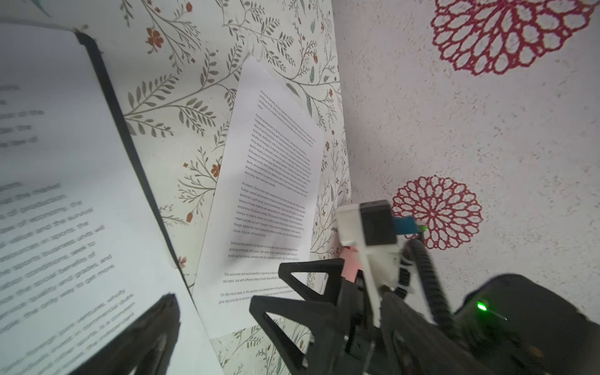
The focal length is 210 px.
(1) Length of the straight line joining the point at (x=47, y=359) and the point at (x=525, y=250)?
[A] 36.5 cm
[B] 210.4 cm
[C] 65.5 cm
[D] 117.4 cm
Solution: C
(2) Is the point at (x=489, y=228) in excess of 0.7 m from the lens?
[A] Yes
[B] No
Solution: B
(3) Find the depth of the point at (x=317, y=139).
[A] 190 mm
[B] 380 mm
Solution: B
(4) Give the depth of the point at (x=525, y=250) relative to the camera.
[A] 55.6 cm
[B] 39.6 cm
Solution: B
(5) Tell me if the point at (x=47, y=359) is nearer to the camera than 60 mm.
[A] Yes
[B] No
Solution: B
